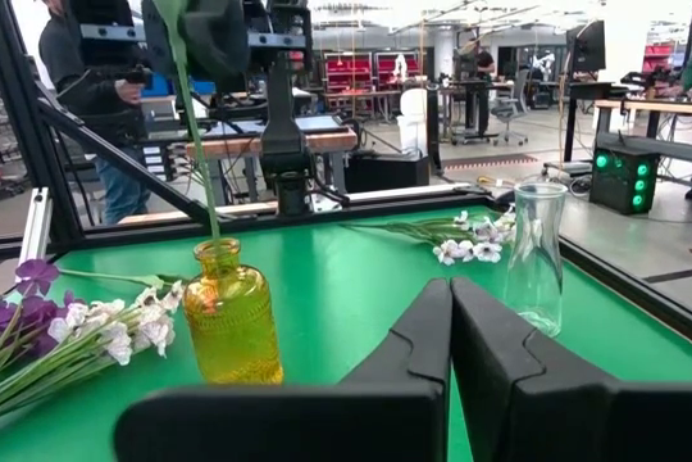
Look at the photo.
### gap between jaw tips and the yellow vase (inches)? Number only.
10.1

